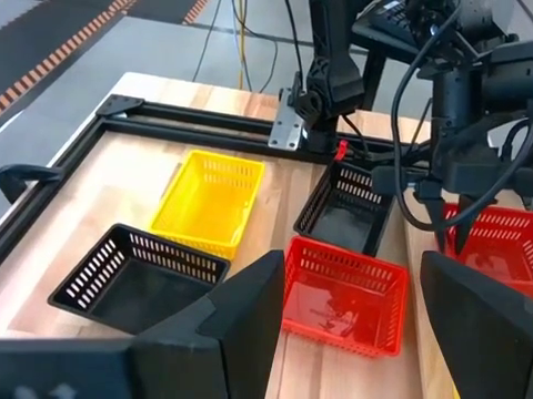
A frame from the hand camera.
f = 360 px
<question>The black basket at [142, 275] to the right of the gripper? Write 1 for yes and 0 for no.</question>
<answer>0</answer>
<question>Considering only up and down in the image, which one takes the gripper away from the red basket at [344, 287]?</question>
<answer>up</answer>
<question>Could you work out how the red basket at [344, 287] must move to reach the black basket at [142, 275], in terms of the camera's left/right, up/down and forward/back?</question>
<answer>left 25.7 cm, up 2.1 cm and back 2.8 cm</answer>
